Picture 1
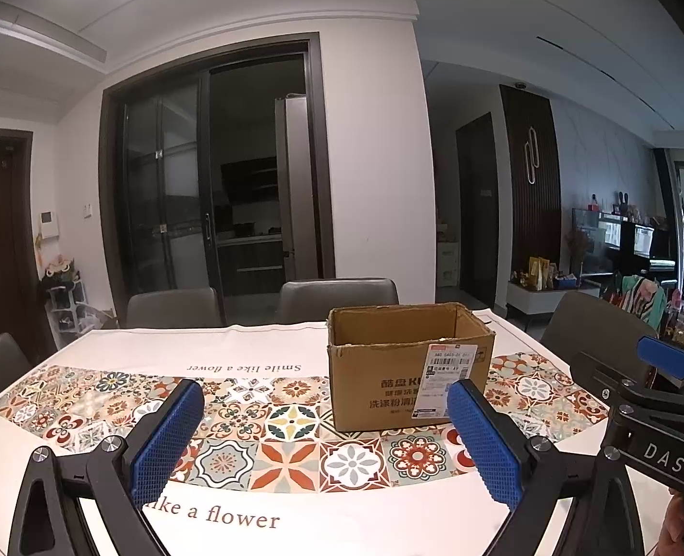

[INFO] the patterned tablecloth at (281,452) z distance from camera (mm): 362
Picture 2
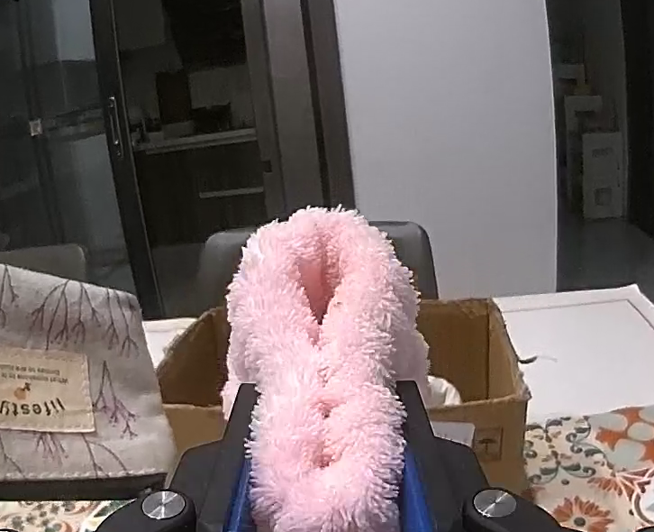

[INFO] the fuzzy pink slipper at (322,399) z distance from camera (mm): 99
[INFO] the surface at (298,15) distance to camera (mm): 1530
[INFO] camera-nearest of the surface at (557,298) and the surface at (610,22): surface at (557,298)
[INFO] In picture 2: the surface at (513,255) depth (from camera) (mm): 1572
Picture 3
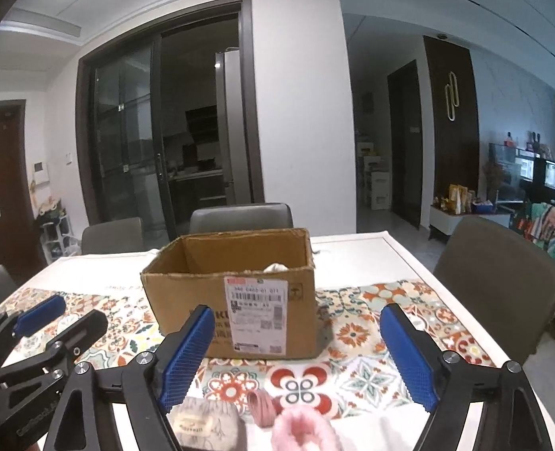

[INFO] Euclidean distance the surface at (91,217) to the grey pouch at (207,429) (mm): 2167
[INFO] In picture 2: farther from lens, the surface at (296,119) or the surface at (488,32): surface at (296,119)
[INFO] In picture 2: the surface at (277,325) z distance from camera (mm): 112
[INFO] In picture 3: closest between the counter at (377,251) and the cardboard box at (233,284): cardboard box
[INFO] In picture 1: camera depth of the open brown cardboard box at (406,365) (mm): 371
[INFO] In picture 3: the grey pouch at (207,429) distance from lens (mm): 179
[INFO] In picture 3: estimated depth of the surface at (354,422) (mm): 202
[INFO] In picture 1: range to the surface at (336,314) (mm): 504
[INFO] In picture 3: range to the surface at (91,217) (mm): 1676
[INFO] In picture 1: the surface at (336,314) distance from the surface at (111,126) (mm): 2143
